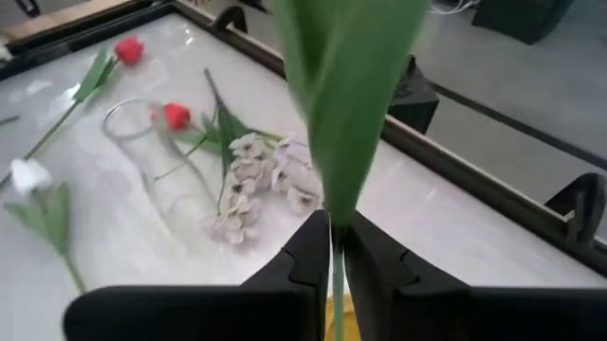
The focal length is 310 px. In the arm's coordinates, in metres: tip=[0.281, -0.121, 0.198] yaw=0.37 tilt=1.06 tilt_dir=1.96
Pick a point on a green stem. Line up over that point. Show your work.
Green stem: pixel (72, 268)
Spot straight below the gripper: (336, 224)
Error right in the image ≈ -0.251 m
Error up in the image ≈ 0.065 m, after correcting for the viewing angle (in raw pixels, the point is below the landing spot)
Image right, in the arm's axes = (cos(yaw), sin(yaw)) = (cos(0.37), sin(0.37)) = (0.932, 0.362)
Image up, in the arm's axes = (-sin(yaw), cos(yaw)) = (-0.362, 0.932)
Move = error right × image right + error up × image up = -0.251 × (0.932, 0.362) + 0.065 × (-0.362, 0.932) = (-0.257, -0.030) m
Target = tip + move = (0.281, -0.121) + (-0.257, -0.030) = (0.024, -0.151) m
Distance to move = √((-0.257)² + (-0.030)²) = 0.259 m
Lined up to begin with (within 0.02 m)? 0.259 ≥ 0.02, so no
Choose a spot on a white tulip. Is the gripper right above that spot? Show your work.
White tulip: pixel (30, 175)
Spot straight below the gripper: (336, 224)
Error right in the image ≈ -0.351 m
Error up in the image ≈ 0.177 m
Image right, in the arm's axes = (cos(yaw), sin(yaw)) = (cos(0.37), sin(0.37)) = (0.932, 0.362)
Image up, in the arm's axes = (-sin(yaw), cos(yaw)) = (-0.362, 0.932)
Move = error right × image right + error up × image up = -0.351 × (0.932, 0.362) + 0.177 × (-0.362, 0.932) = (-0.391, 0.038) m
Target = tip + move = (0.281, -0.121) + (-0.391, 0.038) = (-0.110, -0.083) m
Distance to move = √((-0.391)² + 0.038²) = 0.393 m
Lined up (within 0.02 m)? 0.393 ≥ 0.02, so no
